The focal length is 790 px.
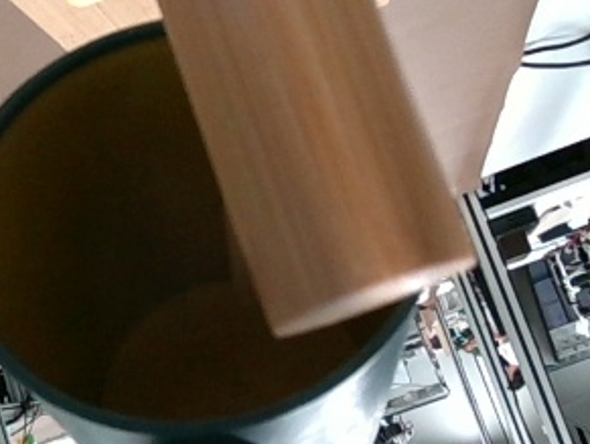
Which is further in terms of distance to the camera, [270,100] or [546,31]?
[546,31]

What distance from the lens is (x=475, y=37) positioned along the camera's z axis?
2.878 feet

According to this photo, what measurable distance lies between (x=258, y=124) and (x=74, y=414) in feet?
0.183

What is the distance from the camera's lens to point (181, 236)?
0.643 feet

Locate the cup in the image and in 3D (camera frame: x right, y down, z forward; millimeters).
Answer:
(183, 380), at (-29, 41, 199)

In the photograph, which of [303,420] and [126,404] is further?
[126,404]

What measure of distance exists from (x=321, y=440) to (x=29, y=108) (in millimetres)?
81

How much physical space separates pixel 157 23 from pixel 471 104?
1.013 meters

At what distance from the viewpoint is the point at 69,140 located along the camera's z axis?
0.161 m

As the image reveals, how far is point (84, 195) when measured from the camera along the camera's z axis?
0.172 m

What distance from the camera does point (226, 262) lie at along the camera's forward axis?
0.681 feet

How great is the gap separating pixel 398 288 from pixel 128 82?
0.096m

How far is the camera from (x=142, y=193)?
182 millimetres

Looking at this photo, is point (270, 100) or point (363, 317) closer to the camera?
point (270, 100)

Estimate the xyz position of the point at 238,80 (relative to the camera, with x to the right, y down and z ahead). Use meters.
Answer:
(-0.006, -0.015, 0.088)

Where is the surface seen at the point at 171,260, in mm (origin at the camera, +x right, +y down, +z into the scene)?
(-32, 10, 201)

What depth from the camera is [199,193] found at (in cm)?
18.7

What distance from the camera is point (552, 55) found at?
102.9cm

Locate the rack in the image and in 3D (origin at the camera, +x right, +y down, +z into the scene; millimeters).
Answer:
[272, 74], at (-2, -16, 86)
